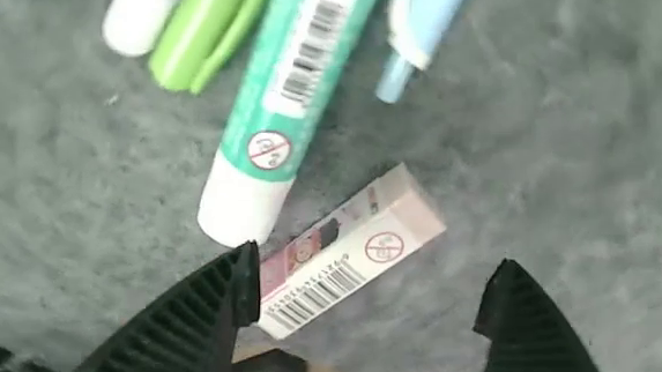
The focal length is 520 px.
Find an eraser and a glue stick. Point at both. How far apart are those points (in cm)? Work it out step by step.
Eraser: at (351, 248), depth ≈ 13.2 cm
Glue stick: at (300, 65), depth ≈ 10.6 cm
Difference across the image ≈ 4.3 cm
Depth difference = 13.2 − 10.6 = 2.6 cm
Distance = √(difference across the image² + depth difference²) = √(4.3² + 2.6²) = 5.0 cm
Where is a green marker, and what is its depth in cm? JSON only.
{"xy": [213, 6], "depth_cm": 10.7}
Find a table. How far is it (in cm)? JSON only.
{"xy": [29, 190], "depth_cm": 14.2}
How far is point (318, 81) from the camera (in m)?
0.108
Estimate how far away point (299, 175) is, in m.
0.138
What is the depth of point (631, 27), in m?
0.115
